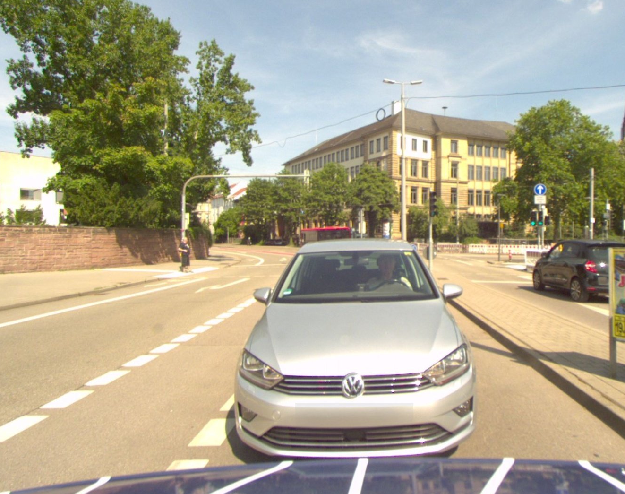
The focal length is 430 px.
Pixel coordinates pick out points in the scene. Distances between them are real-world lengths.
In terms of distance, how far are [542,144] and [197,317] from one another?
55996 mm

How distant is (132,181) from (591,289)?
24.7 m

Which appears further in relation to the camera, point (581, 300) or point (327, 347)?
point (581, 300)

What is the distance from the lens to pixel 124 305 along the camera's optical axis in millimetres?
12819

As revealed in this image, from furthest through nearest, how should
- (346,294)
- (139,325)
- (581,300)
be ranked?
(581,300), (139,325), (346,294)

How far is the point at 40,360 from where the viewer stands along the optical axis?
23.1 ft

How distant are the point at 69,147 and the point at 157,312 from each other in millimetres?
25039

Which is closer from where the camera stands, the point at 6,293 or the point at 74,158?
the point at 6,293

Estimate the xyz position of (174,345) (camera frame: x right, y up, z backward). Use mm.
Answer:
(-2250, -1644, -7592)

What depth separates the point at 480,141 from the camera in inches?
2864

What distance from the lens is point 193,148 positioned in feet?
103

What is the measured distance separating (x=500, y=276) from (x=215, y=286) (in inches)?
473

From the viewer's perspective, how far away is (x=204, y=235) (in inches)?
1477

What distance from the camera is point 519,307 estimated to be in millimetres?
8754

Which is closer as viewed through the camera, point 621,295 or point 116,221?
point 621,295

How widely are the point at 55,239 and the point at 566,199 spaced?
6360 cm

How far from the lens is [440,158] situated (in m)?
70.7

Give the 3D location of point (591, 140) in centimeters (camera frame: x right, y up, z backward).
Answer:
(3623, 1375, -5127)

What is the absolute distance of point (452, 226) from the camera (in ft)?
191

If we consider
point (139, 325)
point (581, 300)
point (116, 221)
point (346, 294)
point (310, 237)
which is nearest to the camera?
point (346, 294)

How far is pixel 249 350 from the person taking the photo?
334cm

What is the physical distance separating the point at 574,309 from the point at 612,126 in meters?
55.9

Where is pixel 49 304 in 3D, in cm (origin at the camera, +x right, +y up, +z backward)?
(-730, -162, -1324)
